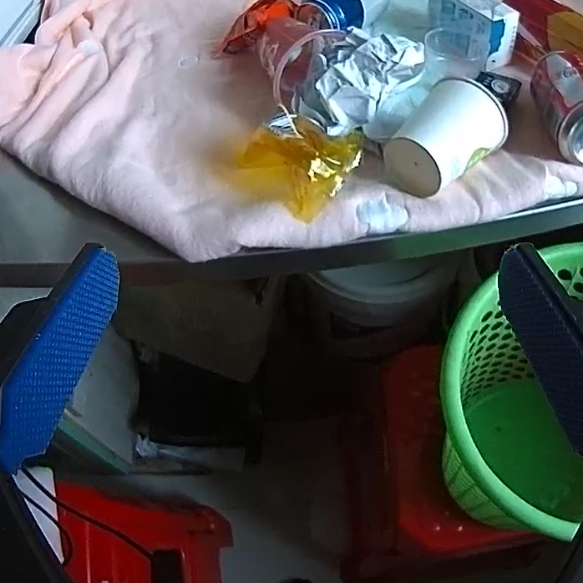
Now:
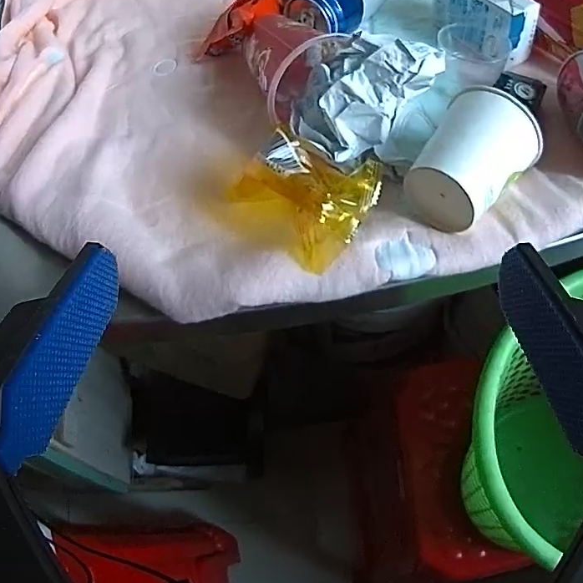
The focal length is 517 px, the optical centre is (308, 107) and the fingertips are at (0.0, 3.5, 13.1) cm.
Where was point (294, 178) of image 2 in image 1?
[290, 140]
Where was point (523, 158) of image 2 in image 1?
[489, 137]
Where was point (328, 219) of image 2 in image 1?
[316, 174]
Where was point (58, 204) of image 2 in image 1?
[92, 163]
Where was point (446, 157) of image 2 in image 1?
[419, 130]
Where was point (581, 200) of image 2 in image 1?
[541, 176]
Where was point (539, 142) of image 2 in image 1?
[505, 125]
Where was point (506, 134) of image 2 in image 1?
[474, 115]
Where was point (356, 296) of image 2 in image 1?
[338, 245]
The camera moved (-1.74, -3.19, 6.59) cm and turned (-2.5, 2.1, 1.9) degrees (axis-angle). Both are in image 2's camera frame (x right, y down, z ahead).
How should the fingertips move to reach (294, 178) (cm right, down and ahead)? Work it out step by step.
In image 1: (290, 140)
Lens distortion: small
With the camera's turn undone = (290, 140) rotated by (2.5, -2.1, -1.9) degrees = (272, 118)
Parallax in y = 118 − 178 = -60 px
Pixels from centre = 118 − 107 = 11 px
Depth = (focal length × move down − pixels from centre × move ahead) ÷ parallax = (517 × (-3.19) − 11 × 6.59) ÷ (-60) = (-1649.23 − 72.49) ÷ (-60) = -1721.72 ÷ (-60) = 28.7 cm
Right of the camera = (x − centre x) × depth ÷ focal length = (294 − 308) × 28.7 ÷ 517 = -0.8 cm
Down from the camera = (y − centre y) × depth ÷ focal length = (178 − 107) × 28.7 ÷ 517 = 3.9 cm
From the fingertips = (right, down, depth) − fingertips = (-0.8, 3.9, 28.7) − (0.0, 3.5, 13.1) = (-0.8, 0.4, 15.6) cm
If I closed now, would that point be between the fingertips? no
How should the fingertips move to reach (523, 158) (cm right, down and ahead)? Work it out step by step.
In image 1: (489, 137)
Lens distortion: too large to triangulate
Estimated depth ≈ 32.1 cm
Right of the camera ≈ 14.2 cm
Down from the camera ≈ 3.4 cm
From the fingertips = (right, down, depth) − fingertips = (14.2, 3.4, 32.1) − (0.0, 3.5, 13.1) = (14.2, -0.1, 19.0) cm
If I closed now, would that point be between the fingertips? no
